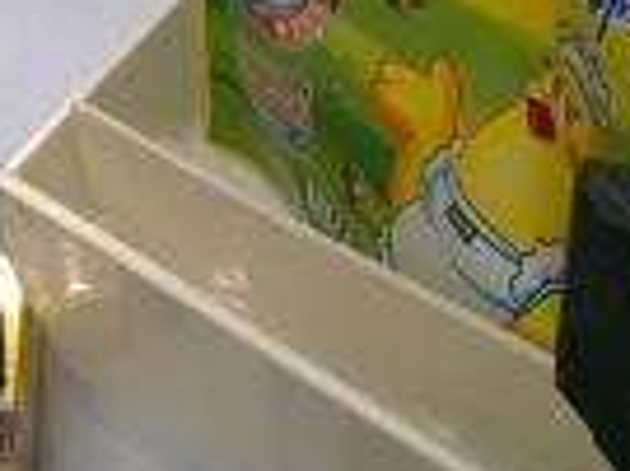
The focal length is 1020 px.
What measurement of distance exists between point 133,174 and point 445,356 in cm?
7.5

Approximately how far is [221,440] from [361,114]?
0.228 ft

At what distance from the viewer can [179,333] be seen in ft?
0.532

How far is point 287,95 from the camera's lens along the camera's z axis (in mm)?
215

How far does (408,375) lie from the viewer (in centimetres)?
20.4

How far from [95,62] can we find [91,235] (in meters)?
0.158

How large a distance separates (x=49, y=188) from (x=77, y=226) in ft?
0.226

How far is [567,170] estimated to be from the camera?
0.523 feet

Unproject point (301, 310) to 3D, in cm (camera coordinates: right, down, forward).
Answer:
(-0.3, 1.5, 21.0)

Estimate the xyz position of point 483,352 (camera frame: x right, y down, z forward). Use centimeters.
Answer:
(2.9, 2.0, 18.5)

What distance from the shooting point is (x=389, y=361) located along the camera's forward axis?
8.02 inches

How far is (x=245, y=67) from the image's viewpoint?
9.09 inches

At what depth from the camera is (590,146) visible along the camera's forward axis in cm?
15.0

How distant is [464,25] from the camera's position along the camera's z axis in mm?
170

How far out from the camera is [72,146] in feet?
0.720

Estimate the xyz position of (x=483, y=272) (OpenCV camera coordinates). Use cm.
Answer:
(2.8, 0.6, 18.1)
